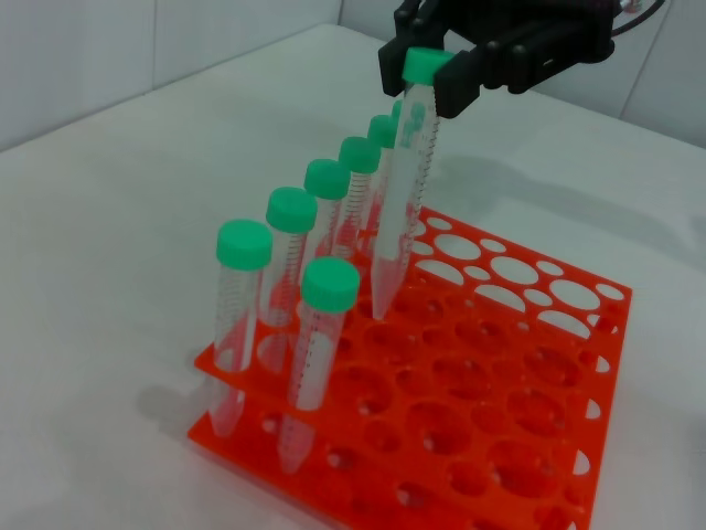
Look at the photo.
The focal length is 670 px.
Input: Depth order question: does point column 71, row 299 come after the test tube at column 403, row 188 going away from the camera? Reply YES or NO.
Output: YES
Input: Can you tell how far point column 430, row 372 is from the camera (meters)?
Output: 0.307 meters
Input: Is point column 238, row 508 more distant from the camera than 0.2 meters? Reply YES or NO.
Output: YES
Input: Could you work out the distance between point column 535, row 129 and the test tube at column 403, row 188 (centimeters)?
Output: 47.7 centimeters
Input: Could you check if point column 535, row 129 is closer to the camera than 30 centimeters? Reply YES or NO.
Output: NO
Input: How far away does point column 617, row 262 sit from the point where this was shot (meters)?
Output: 0.539 meters
